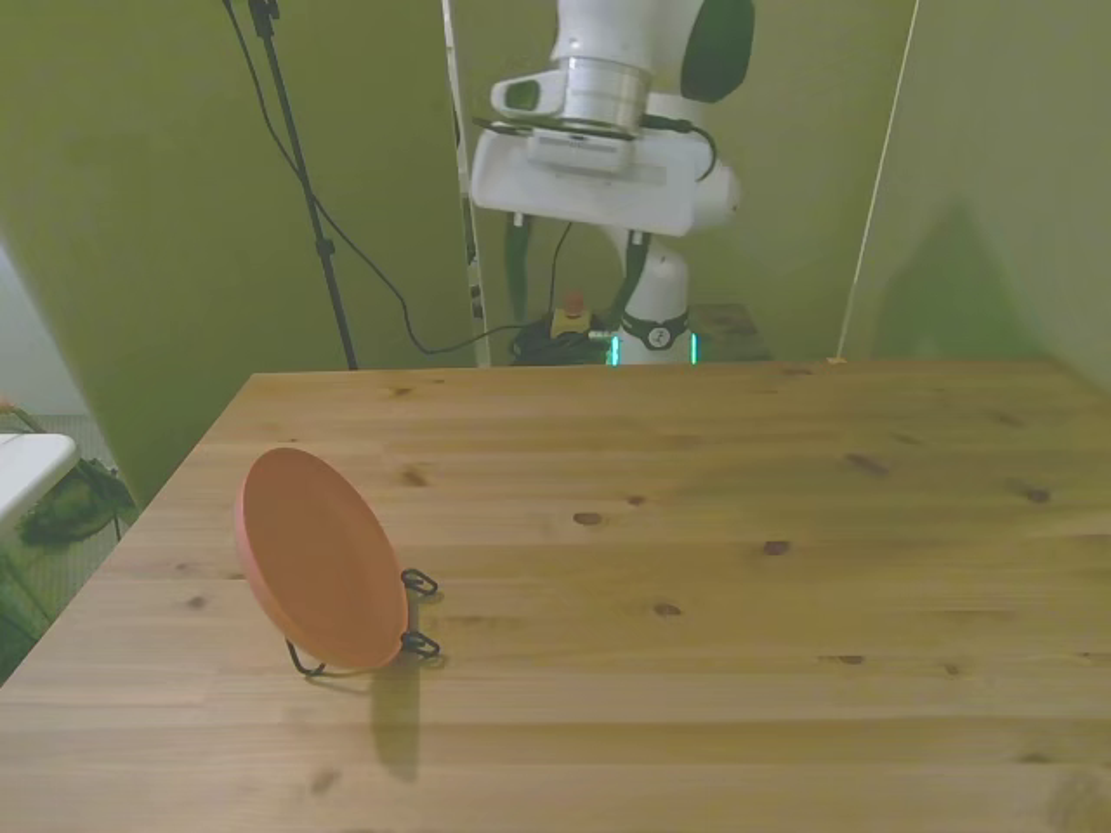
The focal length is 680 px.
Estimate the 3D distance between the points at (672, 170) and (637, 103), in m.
0.061
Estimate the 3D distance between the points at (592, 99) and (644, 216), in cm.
10.2
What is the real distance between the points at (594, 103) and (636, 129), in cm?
4.5
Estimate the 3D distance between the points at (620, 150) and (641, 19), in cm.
9.7
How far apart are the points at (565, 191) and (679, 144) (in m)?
0.103
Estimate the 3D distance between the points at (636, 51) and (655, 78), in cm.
9.2
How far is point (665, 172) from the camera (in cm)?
57.4
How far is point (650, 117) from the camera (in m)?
0.575
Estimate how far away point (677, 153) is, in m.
0.566
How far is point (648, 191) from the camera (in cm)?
57.8
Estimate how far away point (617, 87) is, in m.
0.543
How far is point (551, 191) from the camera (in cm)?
59.2
